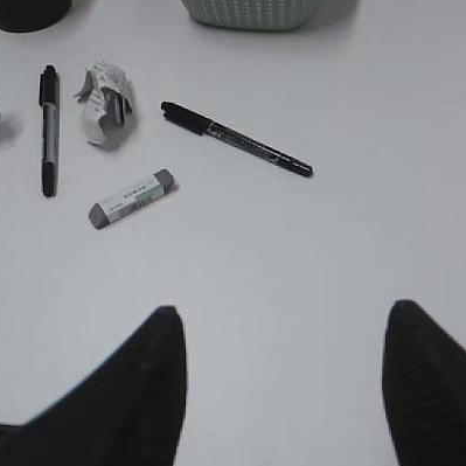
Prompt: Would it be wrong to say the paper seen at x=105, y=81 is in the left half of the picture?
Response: No.

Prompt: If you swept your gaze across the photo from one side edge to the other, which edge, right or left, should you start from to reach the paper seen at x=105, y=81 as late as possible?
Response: Right.

